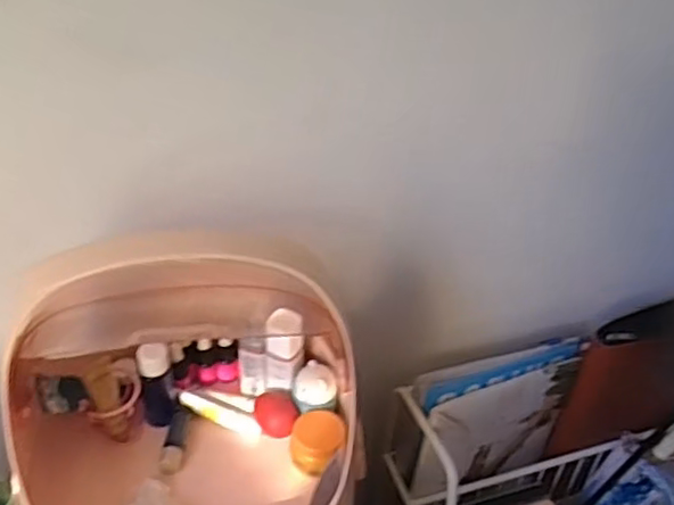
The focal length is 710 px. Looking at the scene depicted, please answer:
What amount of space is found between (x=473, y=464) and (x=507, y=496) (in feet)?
0.207

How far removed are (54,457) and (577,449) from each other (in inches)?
26.87

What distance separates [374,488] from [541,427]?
0.259 metres

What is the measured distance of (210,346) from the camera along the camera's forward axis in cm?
74.0

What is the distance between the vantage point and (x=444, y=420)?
2.685 ft

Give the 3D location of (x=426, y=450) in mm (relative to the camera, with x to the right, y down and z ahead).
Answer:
(108, 239, 860)

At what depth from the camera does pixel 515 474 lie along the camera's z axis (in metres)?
0.969

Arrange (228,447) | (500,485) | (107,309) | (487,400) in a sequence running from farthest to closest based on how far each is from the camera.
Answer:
(500,485) → (487,400) → (228,447) → (107,309)

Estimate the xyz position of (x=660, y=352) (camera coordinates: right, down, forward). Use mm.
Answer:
(377, 116, 830)

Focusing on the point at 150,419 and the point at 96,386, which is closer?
the point at 96,386

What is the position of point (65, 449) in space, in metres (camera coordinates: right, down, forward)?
(-0.255, 0.185, 0.669)

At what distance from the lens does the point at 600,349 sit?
858 millimetres

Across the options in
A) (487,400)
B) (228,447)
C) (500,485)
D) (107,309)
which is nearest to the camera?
(107,309)

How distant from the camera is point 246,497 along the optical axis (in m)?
0.670

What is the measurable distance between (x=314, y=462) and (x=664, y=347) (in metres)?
0.440

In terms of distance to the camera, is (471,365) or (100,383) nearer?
(100,383)

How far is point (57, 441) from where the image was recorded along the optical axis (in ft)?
2.194

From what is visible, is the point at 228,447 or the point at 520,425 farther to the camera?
the point at 520,425

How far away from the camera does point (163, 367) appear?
68.1 centimetres

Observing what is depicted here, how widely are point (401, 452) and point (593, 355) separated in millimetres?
279

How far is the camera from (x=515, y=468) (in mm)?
973

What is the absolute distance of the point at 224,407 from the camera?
0.723 m

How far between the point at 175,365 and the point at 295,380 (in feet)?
0.399
